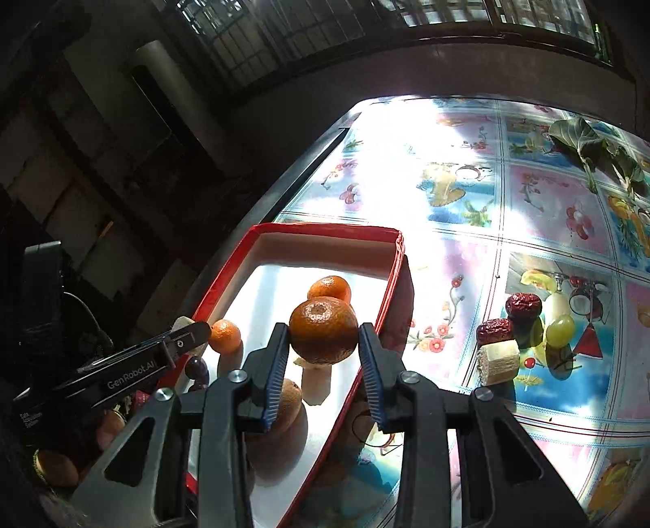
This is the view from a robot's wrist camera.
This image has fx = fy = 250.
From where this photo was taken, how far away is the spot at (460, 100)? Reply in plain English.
From the lens, the spot at (460, 100) is about 13.7in away.
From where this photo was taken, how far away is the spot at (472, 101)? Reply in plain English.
From the lens, the spot at (472, 101) is about 13.1in away.
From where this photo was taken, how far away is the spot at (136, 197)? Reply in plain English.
From the lens, the spot at (136, 197) is about 53.4in away.
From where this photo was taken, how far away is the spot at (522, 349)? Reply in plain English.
From the lens, the spot at (522, 349) is about 5.2in away.
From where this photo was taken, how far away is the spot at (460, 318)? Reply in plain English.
From the lens, the spot at (460, 318) is about 6.7in away.
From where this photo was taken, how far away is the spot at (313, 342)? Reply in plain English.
From the lens, the spot at (313, 342) is about 4.2in away.
